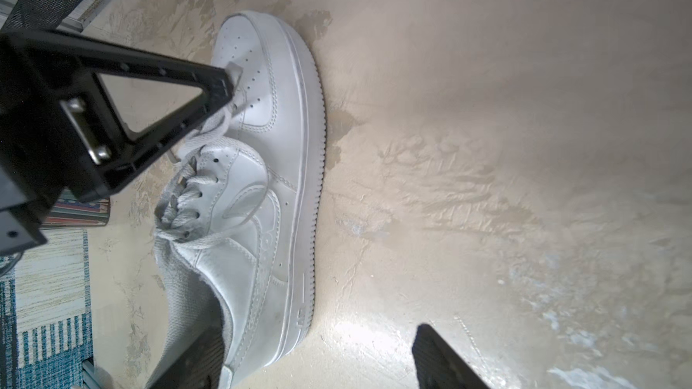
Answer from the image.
The axial distance from the jaws to the shoe near (235, 213) is 0.09 meters.
Relative to the end effector, the shoe near (235, 213) falls on the left.
